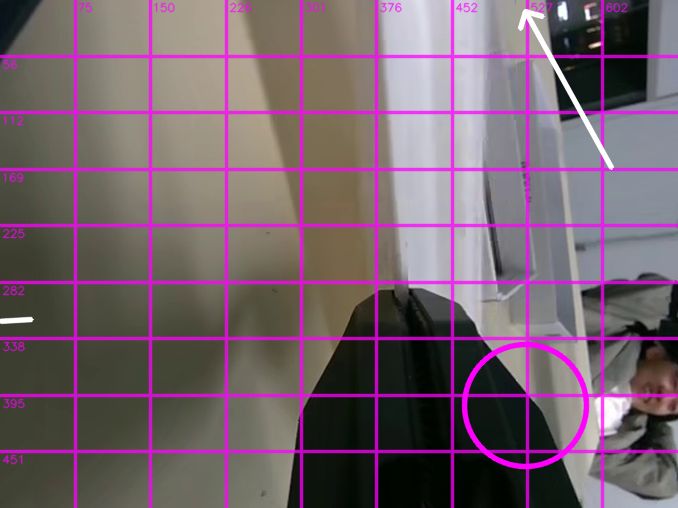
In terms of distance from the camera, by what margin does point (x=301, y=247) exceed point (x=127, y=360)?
4.2 cm.
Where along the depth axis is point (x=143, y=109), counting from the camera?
9.3 cm.
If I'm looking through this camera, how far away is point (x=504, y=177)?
30.8 cm.
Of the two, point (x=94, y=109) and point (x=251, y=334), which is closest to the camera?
Point (x=94, y=109).
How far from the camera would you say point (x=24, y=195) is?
7.3 cm.
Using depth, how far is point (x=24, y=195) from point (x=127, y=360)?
3.0 cm.
